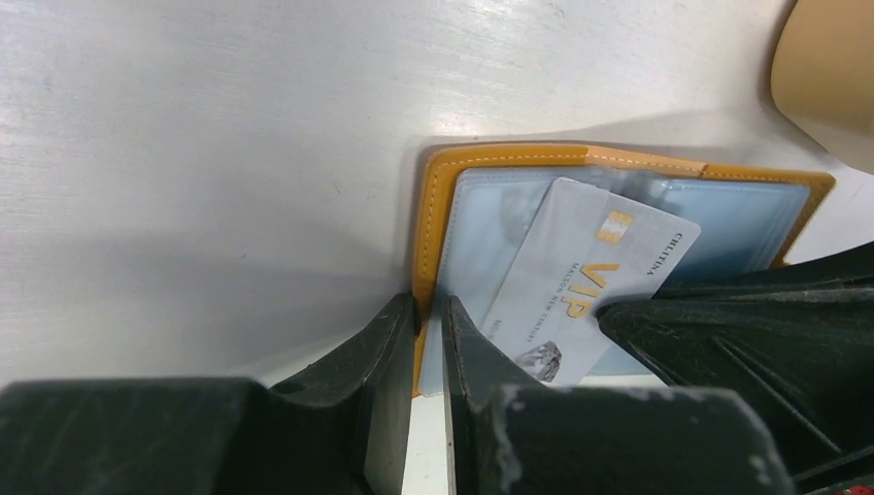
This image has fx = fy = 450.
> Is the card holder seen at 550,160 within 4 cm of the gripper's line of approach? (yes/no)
No
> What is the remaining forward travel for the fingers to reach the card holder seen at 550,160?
Ignoring sideways offset, the card holder seen at 550,160 is ahead of the fingertips along the tool axis by 3 cm.
